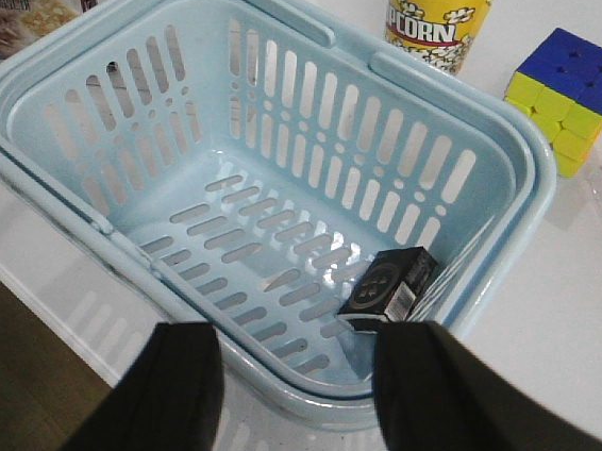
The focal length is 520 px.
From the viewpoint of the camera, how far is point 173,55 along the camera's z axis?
1.477 feet

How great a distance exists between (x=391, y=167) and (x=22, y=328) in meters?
1.179

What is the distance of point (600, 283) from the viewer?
0.481 m

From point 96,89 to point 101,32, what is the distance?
3.03 inches

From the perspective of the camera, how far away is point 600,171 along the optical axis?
53.1 centimetres

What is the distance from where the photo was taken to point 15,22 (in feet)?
1.767

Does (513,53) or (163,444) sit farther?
(513,53)

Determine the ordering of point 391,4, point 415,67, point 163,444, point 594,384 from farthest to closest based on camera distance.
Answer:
point 391,4 > point 594,384 > point 415,67 > point 163,444

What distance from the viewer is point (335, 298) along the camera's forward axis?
44.8 centimetres

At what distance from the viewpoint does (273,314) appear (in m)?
0.437

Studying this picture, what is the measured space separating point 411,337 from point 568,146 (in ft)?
1.552

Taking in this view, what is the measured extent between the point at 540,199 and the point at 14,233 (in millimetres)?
434

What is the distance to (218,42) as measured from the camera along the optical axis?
42.7cm

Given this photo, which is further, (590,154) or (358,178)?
(590,154)

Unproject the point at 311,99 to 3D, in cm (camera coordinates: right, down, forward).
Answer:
(0.8, -10.4, 43.1)

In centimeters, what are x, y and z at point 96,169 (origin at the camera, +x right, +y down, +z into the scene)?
(-16.4, -4.5, 41.6)

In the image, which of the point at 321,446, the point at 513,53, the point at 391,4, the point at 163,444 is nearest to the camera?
the point at 163,444

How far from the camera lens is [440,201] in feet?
1.285

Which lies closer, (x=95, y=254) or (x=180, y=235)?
(x=95, y=254)

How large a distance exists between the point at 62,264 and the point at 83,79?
180 millimetres

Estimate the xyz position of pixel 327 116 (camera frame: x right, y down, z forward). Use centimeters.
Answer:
(2.1, -8.9, 42.6)

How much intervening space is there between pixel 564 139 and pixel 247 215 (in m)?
0.308

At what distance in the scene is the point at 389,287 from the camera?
0.399 metres
